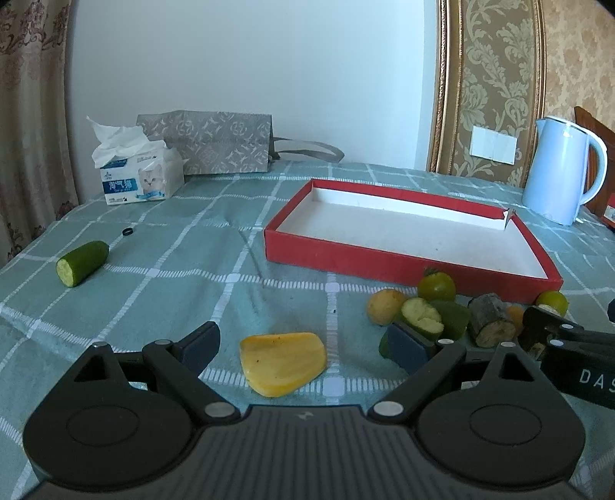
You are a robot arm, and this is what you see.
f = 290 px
<question>Point (401, 57) closer than 30 cm to the lens? Yes or no?</question>
<answer>No</answer>
<question>Where along the depth axis is point (195, 220), counting from the camera?</question>
<answer>36.4 cm</answer>
<question>Can you estimate how far point (451, 60) is from point (147, 49)?</question>
<answer>91.7 cm</answer>
<question>need distance point (206, 477) to point (401, 57)</question>
<answer>92.3 cm</answer>
<question>From the camera, how far is point (451, 60)?</question>
<answer>56.6 cm</answer>
<question>Point (147, 49) vs point (175, 113), which is nearer the lens?</question>
<answer>Point (175, 113)</answer>
